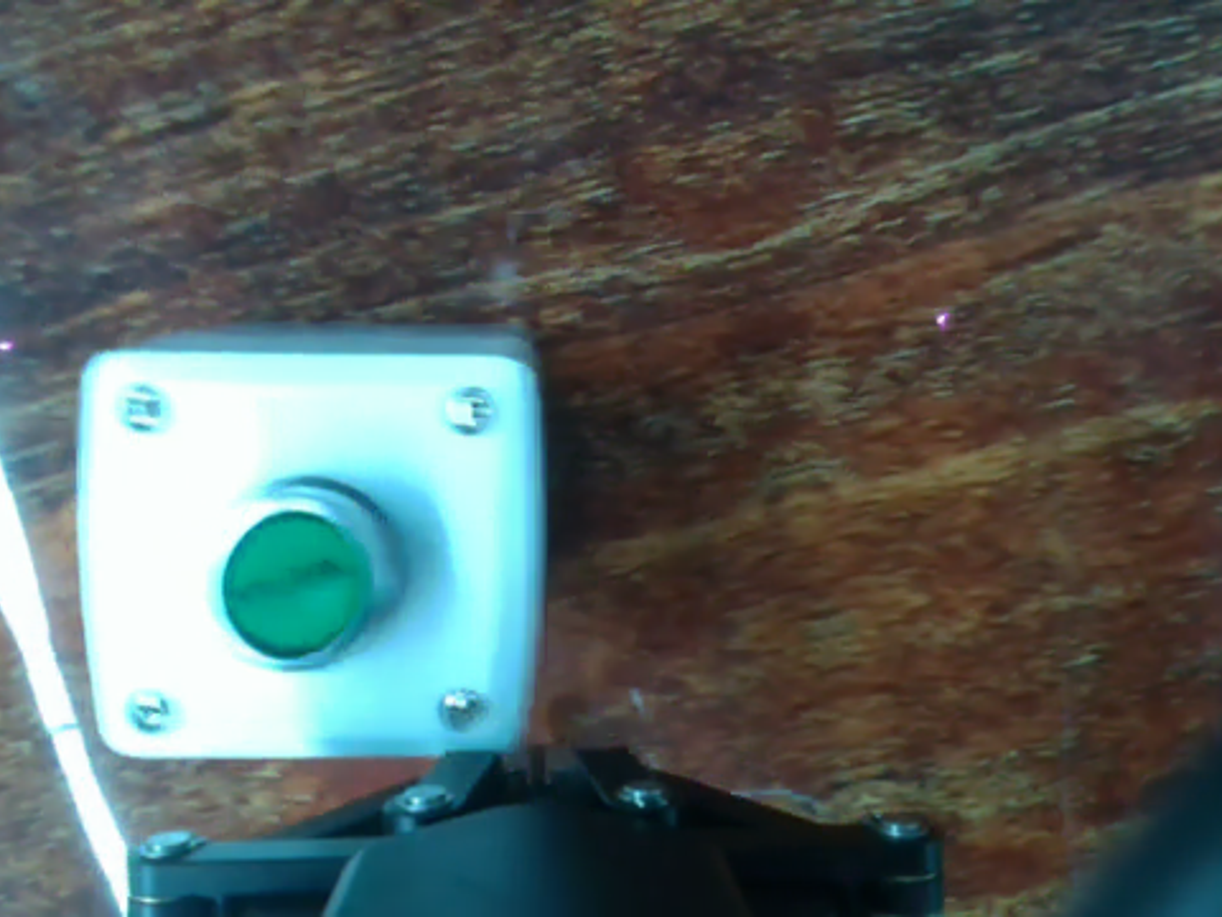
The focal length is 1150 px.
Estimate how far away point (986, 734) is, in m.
0.27
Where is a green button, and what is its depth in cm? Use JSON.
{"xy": [296, 589], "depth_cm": 17.7}
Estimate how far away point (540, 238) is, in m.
0.25
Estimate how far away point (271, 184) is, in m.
0.25
